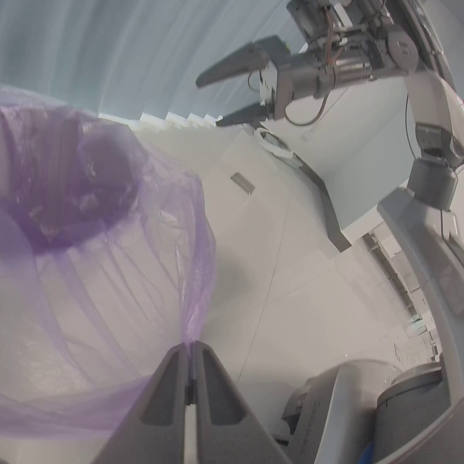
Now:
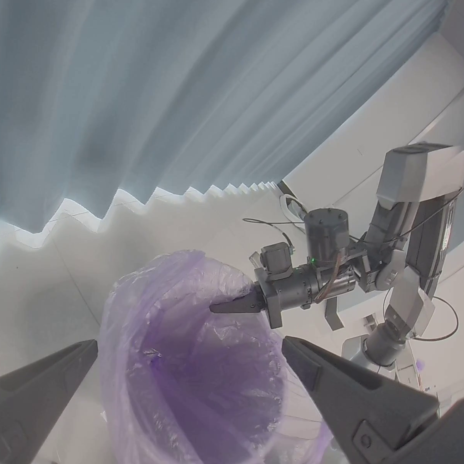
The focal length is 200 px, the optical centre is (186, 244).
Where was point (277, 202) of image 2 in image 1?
[252, 136]
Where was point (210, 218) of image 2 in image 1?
[176, 143]
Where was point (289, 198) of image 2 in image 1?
[263, 132]
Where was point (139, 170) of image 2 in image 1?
[77, 87]
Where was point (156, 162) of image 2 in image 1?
[93, 71]
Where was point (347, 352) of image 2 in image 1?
[392, 208]
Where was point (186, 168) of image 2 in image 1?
[134, 83]
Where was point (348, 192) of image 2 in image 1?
[324, 115]
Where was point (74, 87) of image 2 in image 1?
out of view
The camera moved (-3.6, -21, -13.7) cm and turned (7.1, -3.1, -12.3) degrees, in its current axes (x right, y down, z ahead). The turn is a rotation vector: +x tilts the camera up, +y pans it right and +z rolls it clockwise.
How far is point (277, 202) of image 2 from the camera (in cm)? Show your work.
Match in image 1: (252, 136)
Lens distortion: too large to triangulate
Estimated depth: about 178.9 cm
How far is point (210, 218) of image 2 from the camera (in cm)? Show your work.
Match in image 1: (176, 143)
Lens distortion: too large to triangulate
Estimated depth: about 103.3 cm
